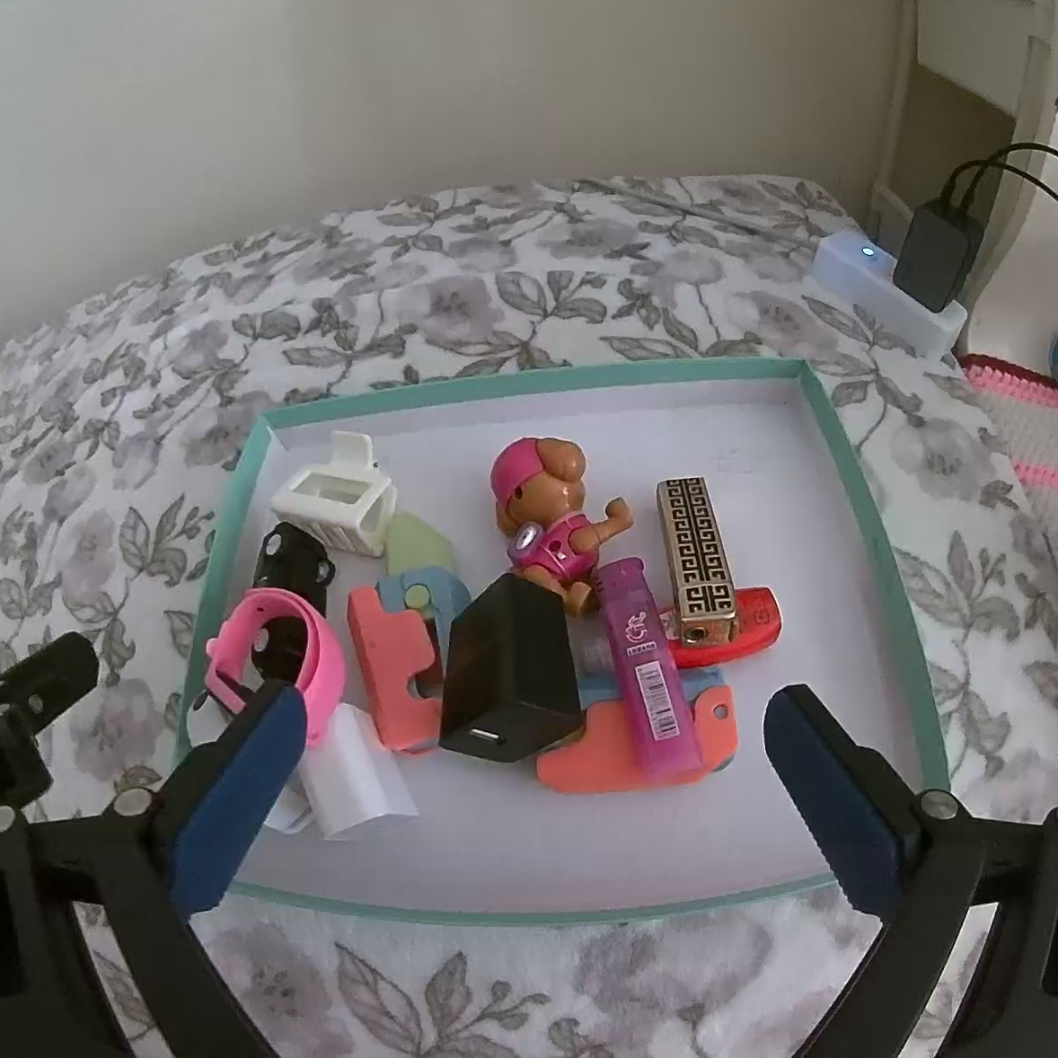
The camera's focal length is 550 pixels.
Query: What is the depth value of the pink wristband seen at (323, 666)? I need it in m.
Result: 0.165
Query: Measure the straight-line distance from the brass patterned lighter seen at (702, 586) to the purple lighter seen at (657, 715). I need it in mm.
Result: 48
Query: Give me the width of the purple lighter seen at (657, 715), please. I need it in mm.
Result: 20
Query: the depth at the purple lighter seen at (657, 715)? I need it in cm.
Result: 17.0
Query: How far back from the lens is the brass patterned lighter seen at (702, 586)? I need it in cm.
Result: 18.8
